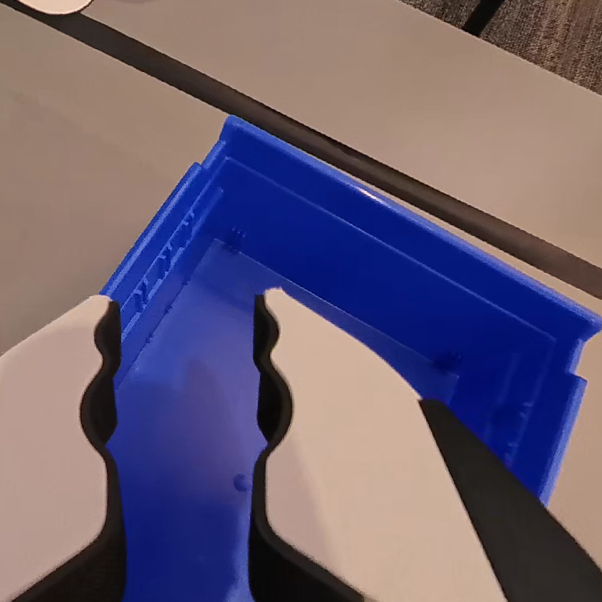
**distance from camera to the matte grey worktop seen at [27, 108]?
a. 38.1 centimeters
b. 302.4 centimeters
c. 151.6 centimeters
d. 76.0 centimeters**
a

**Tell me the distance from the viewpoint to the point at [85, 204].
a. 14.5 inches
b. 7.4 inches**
a

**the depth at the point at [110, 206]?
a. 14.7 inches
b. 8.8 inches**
a

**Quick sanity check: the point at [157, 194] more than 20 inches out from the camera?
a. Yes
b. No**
b

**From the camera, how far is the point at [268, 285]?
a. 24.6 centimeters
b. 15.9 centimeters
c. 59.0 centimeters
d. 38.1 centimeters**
d

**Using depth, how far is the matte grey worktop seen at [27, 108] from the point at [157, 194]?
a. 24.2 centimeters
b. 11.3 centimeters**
b

